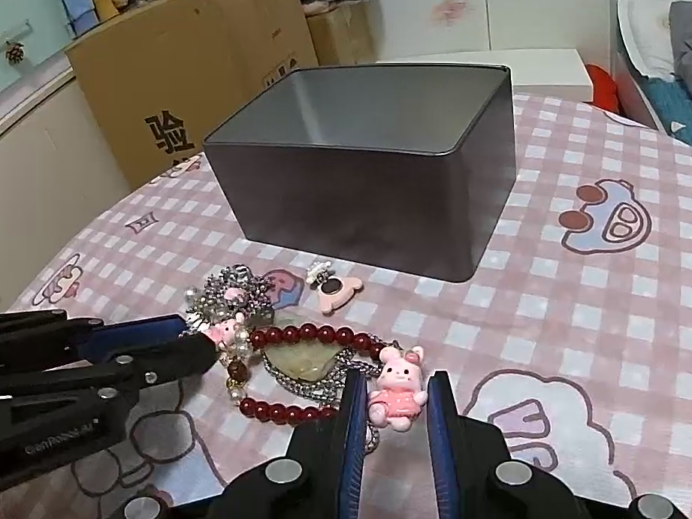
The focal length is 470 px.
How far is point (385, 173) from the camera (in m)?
0.182
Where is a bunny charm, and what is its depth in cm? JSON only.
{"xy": [397, 378], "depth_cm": 12.4}
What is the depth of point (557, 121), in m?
0.296
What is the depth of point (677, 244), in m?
0.201
